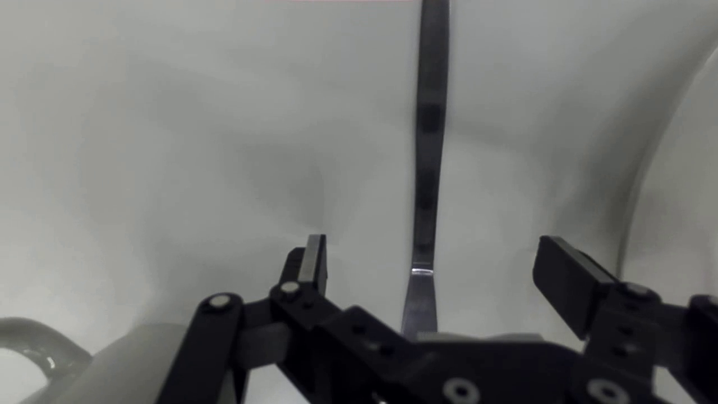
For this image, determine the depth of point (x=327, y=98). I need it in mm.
Roughly 154 mm.
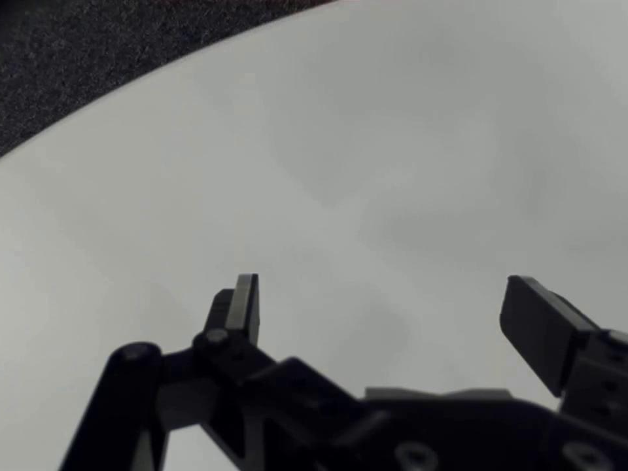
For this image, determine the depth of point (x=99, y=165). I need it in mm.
Roughly 204 mm.
